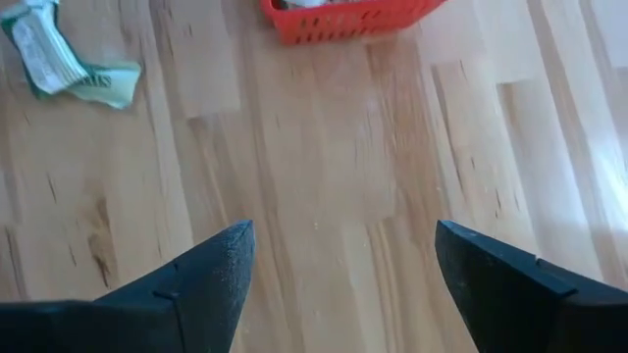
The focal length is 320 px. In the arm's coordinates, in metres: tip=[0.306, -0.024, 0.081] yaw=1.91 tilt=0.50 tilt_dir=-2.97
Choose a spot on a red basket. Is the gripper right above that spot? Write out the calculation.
Red basket: at (332, 21)
Where the gripper would land: (322, 227)
Gap right in the image: about 0.001 m
Gap up in the image: about 0.115 m
Image right, in the arm's axes = (cos(yaw), sin(yaw)) = (cos(1.91), sin(1.91)) = (-0.333, 0.943)
Image up, in the arm's axes = (-sin(yaw), cos(yaw)) = (-0.943, -0.333)
Move = gap right * image right + gap up * image up = 0.001 * (-0.333, 0.943) + 0.115 * (-0.943, -0.333) = (-0.109, -0.037) m
Target = tip + move = (0.306, -0.024) + (-0.109, -0.037) = (0.197, -0.061) m
Distance to move = sqrt((-0.109)^2 + (-0.037)^2) = 0.115 m
Lined up (within 0.02 m)? 0.115 >= 0.02, so no
